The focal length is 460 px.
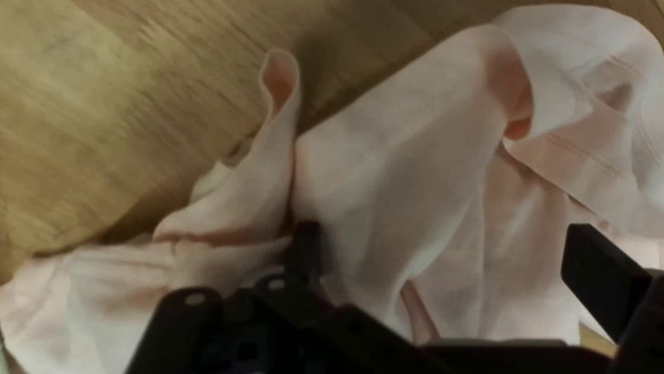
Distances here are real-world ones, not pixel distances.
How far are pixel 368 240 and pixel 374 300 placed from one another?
0.021 meters

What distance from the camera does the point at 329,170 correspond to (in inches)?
5.98

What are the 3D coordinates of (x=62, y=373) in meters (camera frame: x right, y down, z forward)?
(-0.106, 0.074, 0.190)

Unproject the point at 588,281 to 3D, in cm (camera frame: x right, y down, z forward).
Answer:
(8.0, 3.0, 14.0)

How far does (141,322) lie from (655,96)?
8.18 inches

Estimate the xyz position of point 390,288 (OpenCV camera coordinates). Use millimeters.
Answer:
(20, 35, 158)

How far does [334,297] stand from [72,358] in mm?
109

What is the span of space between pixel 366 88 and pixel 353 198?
0.170 ft

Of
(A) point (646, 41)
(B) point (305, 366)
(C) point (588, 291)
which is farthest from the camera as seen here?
(A) point (646, 41)

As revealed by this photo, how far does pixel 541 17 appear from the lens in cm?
16.4

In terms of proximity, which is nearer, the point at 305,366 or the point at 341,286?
the point at 305,366

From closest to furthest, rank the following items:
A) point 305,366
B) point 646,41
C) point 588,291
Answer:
point 305,366 < point 588,291 < point 646,41

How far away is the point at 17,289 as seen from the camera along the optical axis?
0.630ft

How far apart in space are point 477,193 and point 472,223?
0.012 metres

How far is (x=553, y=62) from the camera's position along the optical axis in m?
0.155

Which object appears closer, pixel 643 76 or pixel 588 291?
pixel 588 291

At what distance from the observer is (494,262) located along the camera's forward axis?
0.590 ft

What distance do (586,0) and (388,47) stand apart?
3.23 inches

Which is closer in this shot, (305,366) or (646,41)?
(305,366)

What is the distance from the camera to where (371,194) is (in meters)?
0.152

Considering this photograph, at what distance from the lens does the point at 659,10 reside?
7.06 inches

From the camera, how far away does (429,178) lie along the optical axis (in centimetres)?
15.3

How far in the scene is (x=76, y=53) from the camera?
0.167 m
